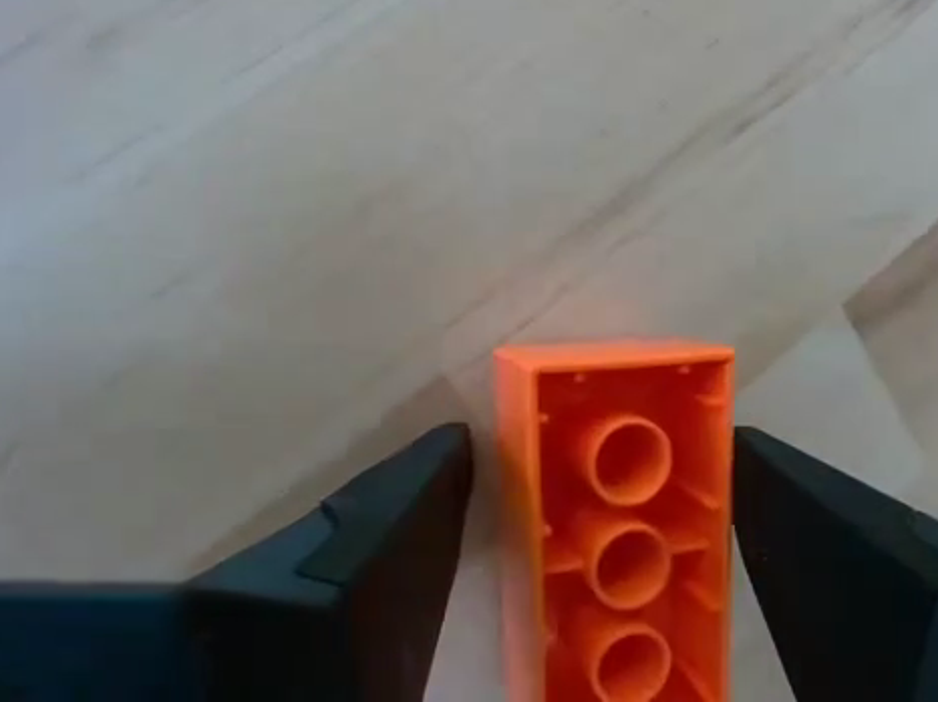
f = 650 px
Tell me the up/down offset of the orange block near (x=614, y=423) relative to the end effector's line of sight in the wrist image. 1.6 centimetres up
The orange block is how far from the camera? 8.6 centimetres
